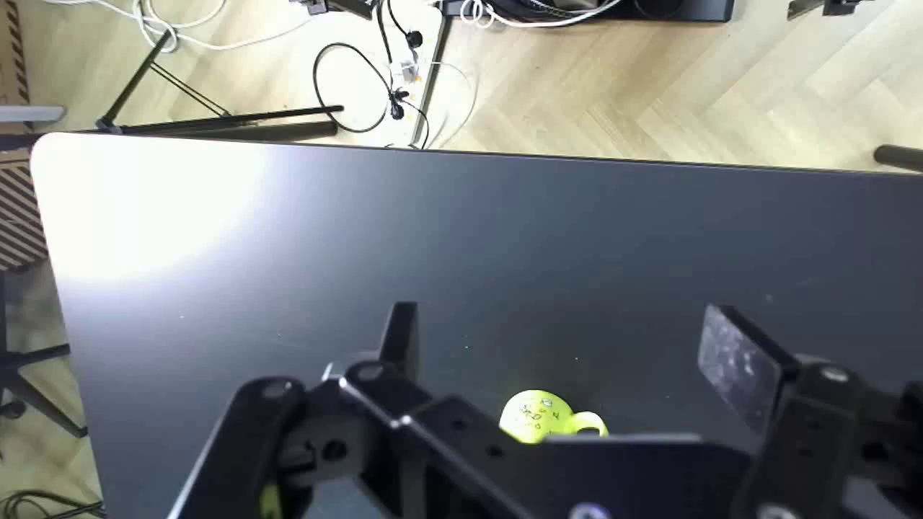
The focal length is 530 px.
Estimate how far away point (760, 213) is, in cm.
48.5
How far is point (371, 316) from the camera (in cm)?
61.4
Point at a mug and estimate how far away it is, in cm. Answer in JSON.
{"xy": [531, 417], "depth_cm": 53.7}
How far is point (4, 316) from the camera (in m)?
1.702
